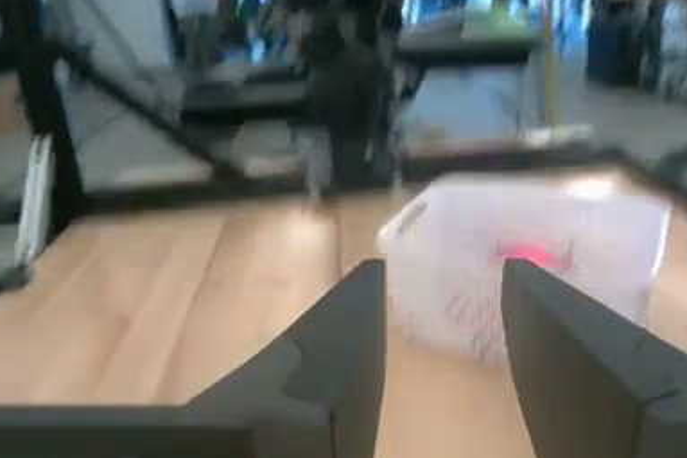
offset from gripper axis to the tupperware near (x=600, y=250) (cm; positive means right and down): [15.9, 17.1]
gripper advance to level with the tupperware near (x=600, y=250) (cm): 33.8
